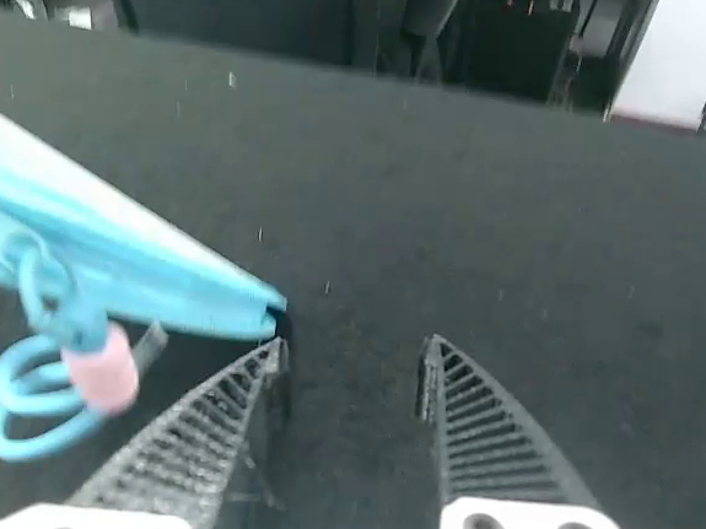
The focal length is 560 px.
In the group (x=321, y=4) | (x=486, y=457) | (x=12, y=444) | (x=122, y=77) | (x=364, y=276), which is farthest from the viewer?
(x=321, y=4)

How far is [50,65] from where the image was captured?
409 mm

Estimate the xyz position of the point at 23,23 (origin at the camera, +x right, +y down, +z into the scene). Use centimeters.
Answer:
(-27.3, -20.0, 45.0)

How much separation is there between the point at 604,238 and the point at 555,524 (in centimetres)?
25.9

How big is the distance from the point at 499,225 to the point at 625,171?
0.309 feet

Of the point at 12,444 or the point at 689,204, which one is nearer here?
the point at 12,444

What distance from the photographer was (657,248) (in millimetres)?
303

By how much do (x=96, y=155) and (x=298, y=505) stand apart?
248 millimetres

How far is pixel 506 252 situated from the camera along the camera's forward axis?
299 mm

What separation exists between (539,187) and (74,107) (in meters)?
0.311

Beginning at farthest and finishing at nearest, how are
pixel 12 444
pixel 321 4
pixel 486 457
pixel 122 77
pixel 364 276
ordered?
pixel 321 4 > pixel 122 77 > pixel 364 276 > pixel 12 444 > pixel 486 457

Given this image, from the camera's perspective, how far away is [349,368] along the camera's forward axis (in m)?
0.255

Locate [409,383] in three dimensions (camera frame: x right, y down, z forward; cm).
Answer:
(2.5, 5.3, 25.1)

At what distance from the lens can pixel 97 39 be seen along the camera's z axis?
43.4 centimetres

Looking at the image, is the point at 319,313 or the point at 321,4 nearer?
the point at 319,313

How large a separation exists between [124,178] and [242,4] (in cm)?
41.8

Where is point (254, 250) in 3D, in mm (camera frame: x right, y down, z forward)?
(-53, -7, 297)

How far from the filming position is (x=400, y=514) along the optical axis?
21.6 cm

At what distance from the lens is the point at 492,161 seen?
0.346 metres

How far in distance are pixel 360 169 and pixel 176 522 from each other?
281mm

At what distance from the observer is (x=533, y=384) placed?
0.828 ft

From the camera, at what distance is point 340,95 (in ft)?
1.279
